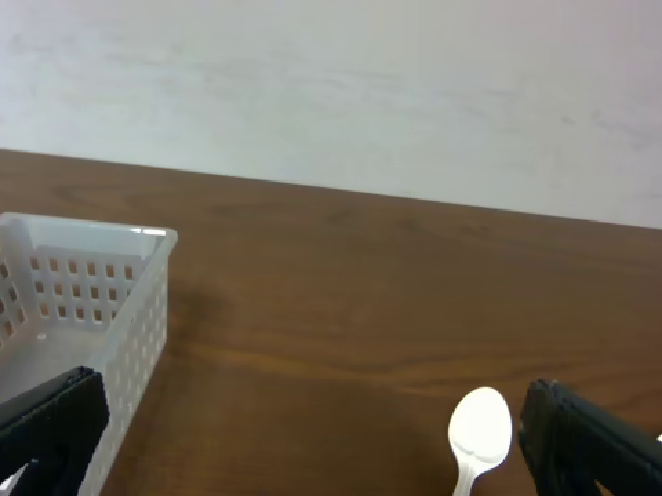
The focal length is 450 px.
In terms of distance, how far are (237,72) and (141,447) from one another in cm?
42.5

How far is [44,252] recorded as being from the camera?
0.985 ft

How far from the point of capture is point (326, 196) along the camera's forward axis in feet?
1.955

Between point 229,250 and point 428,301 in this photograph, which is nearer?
point 428,301

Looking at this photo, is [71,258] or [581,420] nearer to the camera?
[581,420]

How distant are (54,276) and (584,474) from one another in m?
0.334

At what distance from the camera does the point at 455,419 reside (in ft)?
0.972

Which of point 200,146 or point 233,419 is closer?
point 233,419

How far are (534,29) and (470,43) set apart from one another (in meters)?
0.069

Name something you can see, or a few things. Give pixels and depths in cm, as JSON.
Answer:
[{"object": "white basket", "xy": [11, 331], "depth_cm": 32.3}]

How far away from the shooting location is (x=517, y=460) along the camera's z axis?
0.948 feet

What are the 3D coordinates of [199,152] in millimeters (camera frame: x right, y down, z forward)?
(-175, -127, 583)

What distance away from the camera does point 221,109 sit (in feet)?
1.813

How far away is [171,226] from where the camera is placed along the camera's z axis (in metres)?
0.483

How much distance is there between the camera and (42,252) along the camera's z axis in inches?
11.82

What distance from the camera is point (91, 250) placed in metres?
0.297

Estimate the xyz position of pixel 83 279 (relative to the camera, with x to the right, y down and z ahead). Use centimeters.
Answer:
(-17.6, 2.2, 30.9)

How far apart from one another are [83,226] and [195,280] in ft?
0.426
